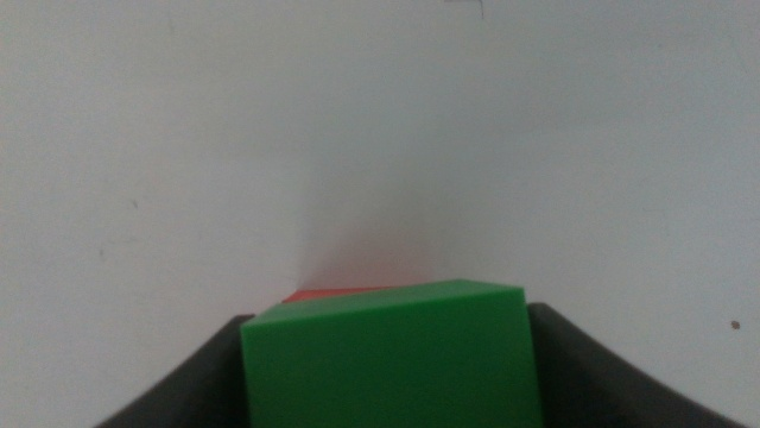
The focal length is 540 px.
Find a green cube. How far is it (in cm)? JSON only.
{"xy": [399, 357], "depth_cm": 9.9}
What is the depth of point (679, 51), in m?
0.206
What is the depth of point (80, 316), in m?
0.182
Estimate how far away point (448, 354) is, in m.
0.101
